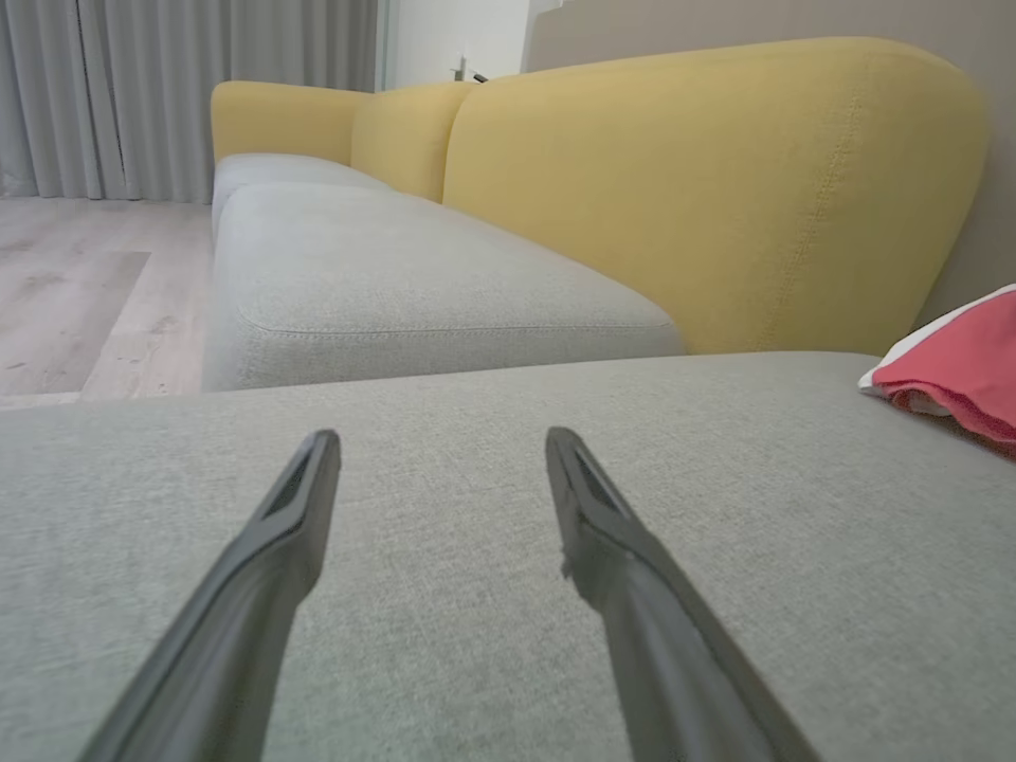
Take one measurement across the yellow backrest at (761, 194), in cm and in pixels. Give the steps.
Actual size ≈ 110.0 cm
Endpoints: (443, 193), (973, 196)
Apparent size = √((973 - 443)² + (196 - 193)²) = 530 px
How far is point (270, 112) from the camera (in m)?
2.442
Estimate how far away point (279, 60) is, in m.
2.967
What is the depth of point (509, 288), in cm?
59.8
